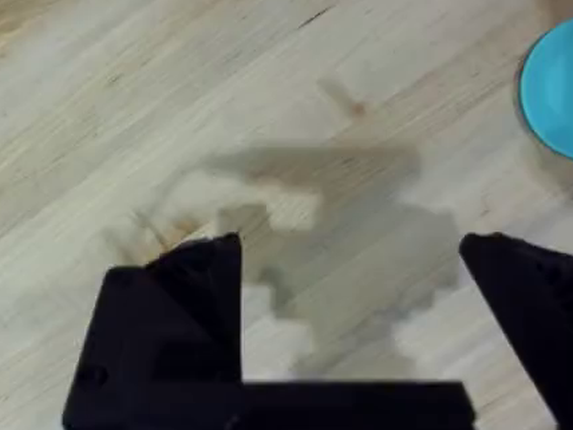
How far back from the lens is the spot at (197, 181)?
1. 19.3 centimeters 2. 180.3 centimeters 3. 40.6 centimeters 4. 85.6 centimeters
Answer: 3.
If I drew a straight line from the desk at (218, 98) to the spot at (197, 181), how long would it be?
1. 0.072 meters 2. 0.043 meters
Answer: 1.
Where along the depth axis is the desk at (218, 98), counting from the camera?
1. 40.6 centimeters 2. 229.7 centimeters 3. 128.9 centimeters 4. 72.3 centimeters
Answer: 1.
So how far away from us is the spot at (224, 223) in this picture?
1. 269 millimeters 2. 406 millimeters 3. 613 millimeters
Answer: 2.
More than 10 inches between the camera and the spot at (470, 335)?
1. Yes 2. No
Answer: 1.
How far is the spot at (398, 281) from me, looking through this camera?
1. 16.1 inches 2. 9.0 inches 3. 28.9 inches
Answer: 1.
